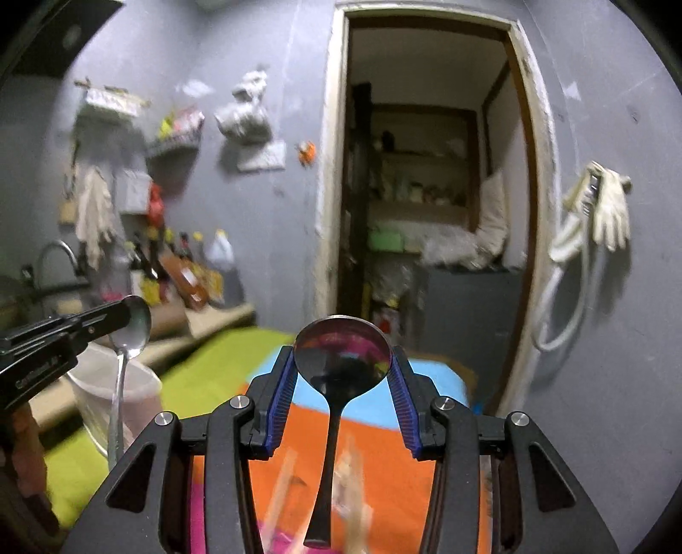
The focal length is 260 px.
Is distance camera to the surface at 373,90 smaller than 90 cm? nope
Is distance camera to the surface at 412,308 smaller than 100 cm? nope
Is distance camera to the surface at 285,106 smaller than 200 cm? yep
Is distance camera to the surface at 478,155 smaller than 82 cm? nope
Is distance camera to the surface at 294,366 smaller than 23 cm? yep
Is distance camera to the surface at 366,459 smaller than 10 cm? nope
